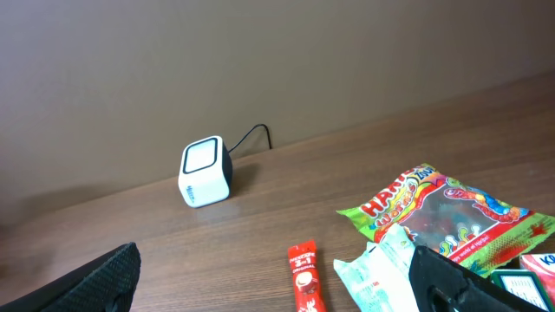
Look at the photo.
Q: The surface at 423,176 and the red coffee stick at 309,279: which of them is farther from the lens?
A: surface at 423,176
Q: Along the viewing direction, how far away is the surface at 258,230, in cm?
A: 41.2
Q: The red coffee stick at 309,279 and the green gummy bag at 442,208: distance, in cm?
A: 15.5
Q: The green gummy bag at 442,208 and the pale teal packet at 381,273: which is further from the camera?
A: green gummy bag
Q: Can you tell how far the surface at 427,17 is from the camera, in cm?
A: 49.9
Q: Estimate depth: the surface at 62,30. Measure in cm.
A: 56.7
